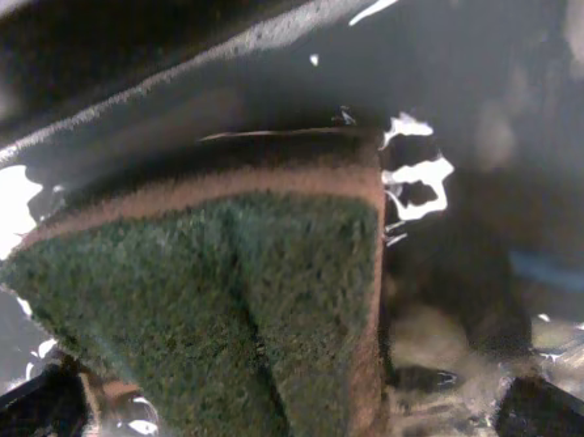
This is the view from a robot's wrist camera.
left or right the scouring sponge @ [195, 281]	left
